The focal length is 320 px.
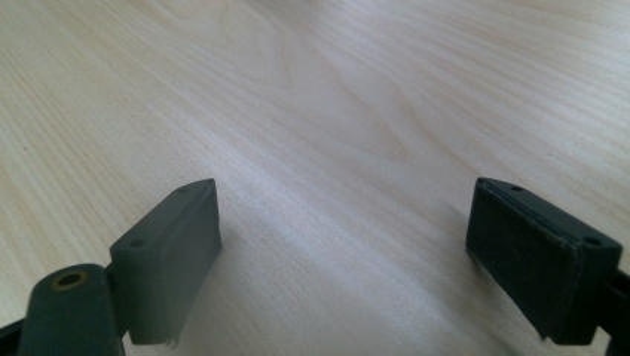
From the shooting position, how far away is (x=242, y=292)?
9.6 cm

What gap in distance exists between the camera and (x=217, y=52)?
147 mm

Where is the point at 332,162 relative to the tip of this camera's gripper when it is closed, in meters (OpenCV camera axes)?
(-0.002, -0.012, 0.005)

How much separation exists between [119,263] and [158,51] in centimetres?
12.0

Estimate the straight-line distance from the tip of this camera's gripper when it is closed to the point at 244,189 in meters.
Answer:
0.033

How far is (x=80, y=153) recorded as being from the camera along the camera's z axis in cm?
12.0

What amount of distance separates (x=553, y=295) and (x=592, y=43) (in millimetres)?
142

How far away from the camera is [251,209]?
10.9 cm

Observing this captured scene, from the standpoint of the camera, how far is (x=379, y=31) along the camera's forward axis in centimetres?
15.2

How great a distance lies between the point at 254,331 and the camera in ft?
0.300

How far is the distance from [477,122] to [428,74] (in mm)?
30

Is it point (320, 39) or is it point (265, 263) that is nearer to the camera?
point (265, 263)

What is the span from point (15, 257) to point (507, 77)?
0.193m

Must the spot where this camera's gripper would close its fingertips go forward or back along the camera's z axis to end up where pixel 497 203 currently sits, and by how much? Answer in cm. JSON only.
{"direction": "back", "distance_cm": 3.6}

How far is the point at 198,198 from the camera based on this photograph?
0.080 meters

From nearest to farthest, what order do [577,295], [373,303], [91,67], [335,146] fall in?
[577,295]
[373,303]
[335,146]
[91,67]

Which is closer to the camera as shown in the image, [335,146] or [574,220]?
[574,220]

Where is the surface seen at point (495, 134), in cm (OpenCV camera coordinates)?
(6.9, -1.7, 12.3)

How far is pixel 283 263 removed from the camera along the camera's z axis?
3.96 inches

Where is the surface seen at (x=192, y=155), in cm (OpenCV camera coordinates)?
(-4.5, -0.8, 12.0)

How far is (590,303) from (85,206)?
140 millimetres

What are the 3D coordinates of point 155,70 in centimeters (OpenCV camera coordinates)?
(-7.0, -4.7, 14.1)

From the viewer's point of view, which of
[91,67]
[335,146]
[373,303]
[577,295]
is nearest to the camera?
[577,295]

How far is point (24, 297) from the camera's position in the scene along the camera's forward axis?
96 mm

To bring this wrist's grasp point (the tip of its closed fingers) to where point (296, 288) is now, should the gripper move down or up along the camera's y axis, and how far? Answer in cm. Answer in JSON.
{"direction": "down", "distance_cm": 2.7}

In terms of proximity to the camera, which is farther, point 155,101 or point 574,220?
point 155,101
